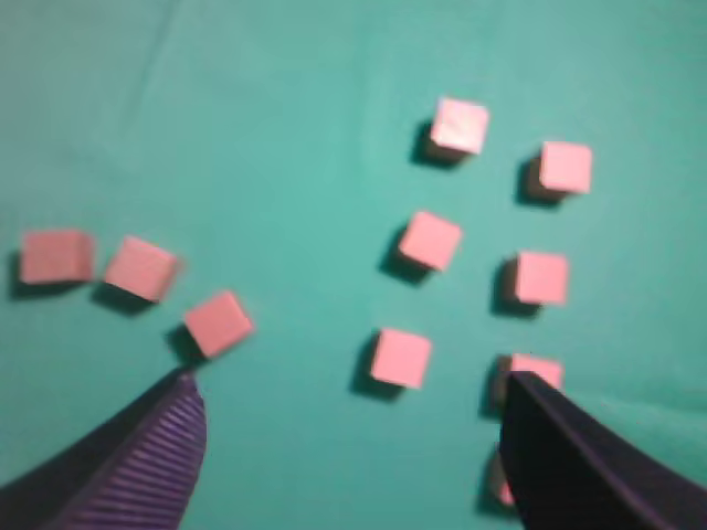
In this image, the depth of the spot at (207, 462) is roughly 336 mm.
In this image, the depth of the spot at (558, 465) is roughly 91 mm.
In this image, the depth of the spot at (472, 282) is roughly 373 mm.
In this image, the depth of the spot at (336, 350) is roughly 356 mm.
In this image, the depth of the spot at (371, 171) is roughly 381 mm.
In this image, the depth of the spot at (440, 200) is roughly 382 mm.
